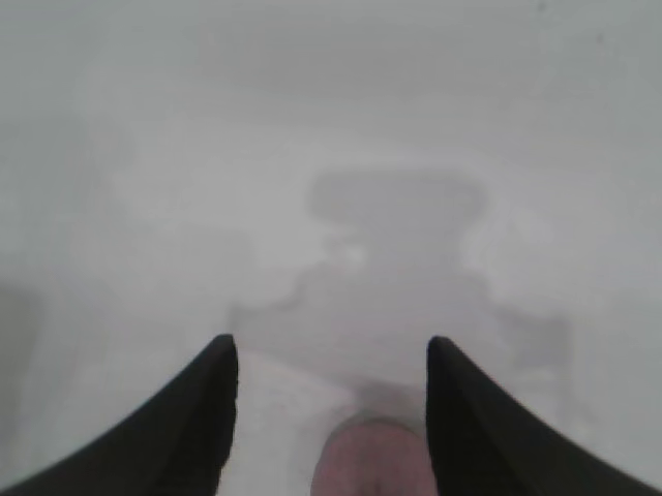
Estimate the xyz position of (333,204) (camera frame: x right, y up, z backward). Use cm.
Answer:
(0.0, 1.8, -29.4)

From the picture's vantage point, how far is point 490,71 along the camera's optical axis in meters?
0.286

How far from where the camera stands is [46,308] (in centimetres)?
31.4

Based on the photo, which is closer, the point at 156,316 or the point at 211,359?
the point at 211,359

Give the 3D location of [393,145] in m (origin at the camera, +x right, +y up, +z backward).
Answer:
(0.032, 0.050, -0.291)

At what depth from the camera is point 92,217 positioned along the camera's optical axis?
1.027 feet

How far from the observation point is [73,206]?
1.033 ft

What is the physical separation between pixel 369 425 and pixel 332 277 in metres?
0.080

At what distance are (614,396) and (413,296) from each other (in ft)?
0.365

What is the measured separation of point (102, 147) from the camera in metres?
0.314

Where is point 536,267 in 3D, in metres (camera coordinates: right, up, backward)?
(0.105, -0.016, -0.278)

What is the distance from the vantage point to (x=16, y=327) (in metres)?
0.316

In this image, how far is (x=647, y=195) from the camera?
27.2 centimetres

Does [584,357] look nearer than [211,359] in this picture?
No

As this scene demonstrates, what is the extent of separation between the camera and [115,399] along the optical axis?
12.05 inches

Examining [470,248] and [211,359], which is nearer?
[211,359]

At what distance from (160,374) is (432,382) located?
0.230 metres

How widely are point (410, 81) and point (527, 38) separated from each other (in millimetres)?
65

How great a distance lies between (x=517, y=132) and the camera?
282 mm

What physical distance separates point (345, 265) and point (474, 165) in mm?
87

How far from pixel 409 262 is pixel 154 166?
0.156m
